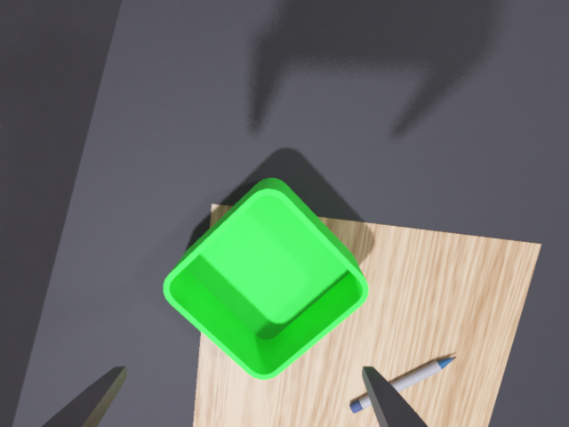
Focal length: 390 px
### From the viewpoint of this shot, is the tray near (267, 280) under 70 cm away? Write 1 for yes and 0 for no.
1

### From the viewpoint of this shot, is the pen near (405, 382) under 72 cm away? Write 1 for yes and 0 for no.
1

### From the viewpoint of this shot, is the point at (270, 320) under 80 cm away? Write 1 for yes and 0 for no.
1

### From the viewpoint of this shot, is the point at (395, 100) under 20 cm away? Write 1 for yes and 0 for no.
0

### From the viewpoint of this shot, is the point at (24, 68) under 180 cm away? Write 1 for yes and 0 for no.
1

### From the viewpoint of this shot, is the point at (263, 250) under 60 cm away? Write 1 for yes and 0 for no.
1

